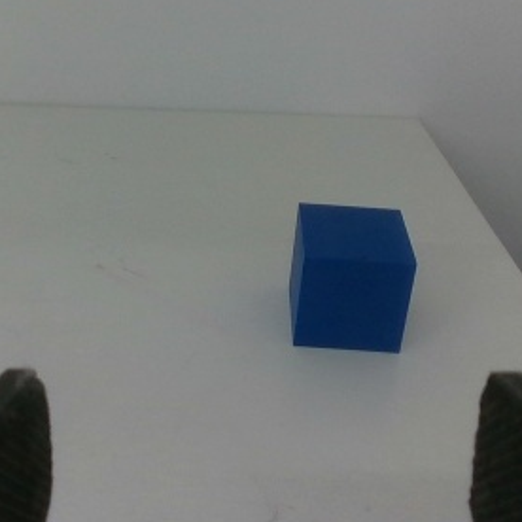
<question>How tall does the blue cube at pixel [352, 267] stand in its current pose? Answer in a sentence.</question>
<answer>The blue cube at pixel [352, 267] rises 2.0 inches from the table.</answer>
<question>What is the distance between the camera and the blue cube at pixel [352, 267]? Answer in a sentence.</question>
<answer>Looking through the camera, the blue cube at pixel [352, 267] is about 14.5 inches away.</answer>
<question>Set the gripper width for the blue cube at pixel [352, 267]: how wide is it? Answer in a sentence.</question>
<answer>The blue cube at pixel [352, 267] has a width of 2.0 inches.</answer>
